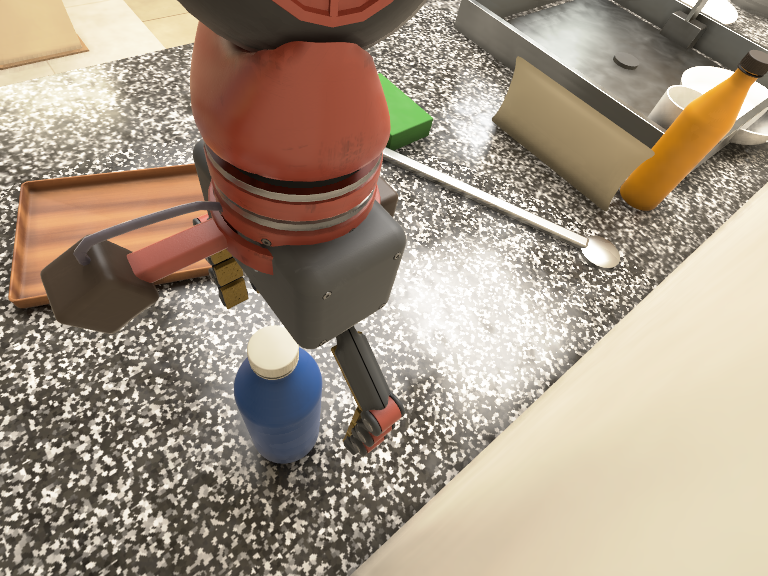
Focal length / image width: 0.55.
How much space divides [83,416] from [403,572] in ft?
1.24

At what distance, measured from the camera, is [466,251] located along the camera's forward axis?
60.4 cm

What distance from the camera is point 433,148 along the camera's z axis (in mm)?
714

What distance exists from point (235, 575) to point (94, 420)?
20.0 centimetres

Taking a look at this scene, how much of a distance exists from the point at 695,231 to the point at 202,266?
746mm

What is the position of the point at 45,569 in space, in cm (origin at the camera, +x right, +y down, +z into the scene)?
(-27.7, 23.0, 35.4)

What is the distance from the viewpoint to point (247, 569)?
1.224ft

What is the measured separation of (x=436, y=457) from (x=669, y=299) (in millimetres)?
261

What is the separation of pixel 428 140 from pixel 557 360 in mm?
411

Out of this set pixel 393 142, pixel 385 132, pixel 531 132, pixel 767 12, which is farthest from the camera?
pixel 767 12

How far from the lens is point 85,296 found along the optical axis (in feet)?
0.45

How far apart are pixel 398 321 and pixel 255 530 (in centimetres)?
26.2

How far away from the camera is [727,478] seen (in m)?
0.06

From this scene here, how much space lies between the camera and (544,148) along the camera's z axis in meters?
0.72

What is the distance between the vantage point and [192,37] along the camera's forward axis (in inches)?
92.90

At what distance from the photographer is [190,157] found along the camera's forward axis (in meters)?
0.62

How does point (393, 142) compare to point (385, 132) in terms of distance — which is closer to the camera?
point (385, 132)

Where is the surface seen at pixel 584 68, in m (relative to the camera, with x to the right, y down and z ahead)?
(0.431, -0.471, 0.928)

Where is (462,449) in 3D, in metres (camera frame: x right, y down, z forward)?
(0.083, 0.170, 0.455)

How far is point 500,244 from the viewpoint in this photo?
0.62 m

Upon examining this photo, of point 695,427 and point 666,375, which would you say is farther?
point 666,375

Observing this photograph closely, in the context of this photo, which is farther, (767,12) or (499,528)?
(767,12)

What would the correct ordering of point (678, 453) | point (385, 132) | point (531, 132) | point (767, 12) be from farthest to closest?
1. point (767, 12)
2. point (531, 132)
3. point (385, 132)
4. point (678, 453)
